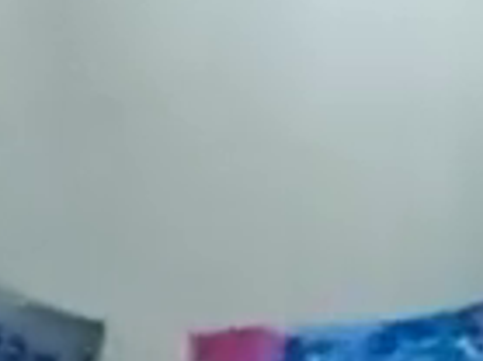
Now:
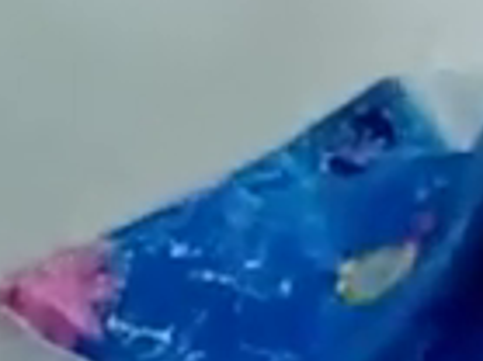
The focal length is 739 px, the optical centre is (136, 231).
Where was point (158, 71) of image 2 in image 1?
[23, 76]
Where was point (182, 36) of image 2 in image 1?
[34, 55]
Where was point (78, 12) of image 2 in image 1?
out of view
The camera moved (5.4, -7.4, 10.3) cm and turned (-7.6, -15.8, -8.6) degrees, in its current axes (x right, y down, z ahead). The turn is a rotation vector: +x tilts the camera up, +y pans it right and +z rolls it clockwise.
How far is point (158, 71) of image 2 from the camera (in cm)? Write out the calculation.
In image 1: (23, 76)
Lens distortion: small
Corrected for the turn = (23, 76) rotated by (7.6, 15.8, 8.6) degrees = (260, -31)
Shift in x = 260 - 158 = 102 px
Pixels from centre = 260 - 136 = 124 px
Depth = (focal length × move right - pixels from centre × move ahead) / shift = (739 × 5.4 - 124 × 10.3) / 102 = (3990.6 - 1277.2) / 102 = 2713.4 / 102 = 26.6 cm
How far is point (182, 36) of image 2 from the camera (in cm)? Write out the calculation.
In image 1: (34, 55)
Lens distortion: too large to triangulate
Depth by eye ≈ 28.5 cm
